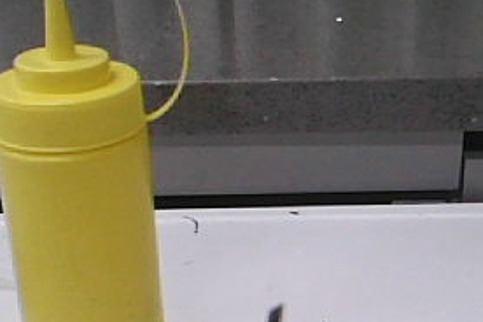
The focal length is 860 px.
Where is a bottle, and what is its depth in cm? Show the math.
Location: (69, 123)
Endpoints: (6, 220), (152, 206)
Span in the image = sqrt((152 - 6)^2 + (220 - 206)^2) = 147 px
Physical span ≈ 5.9 cm
Depth = focal length * physical span / span in the image = 860 * 5.9 / 147 = 34.5 cm
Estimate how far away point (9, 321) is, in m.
0.486
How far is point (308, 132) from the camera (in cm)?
57.6
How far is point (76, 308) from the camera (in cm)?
35.7
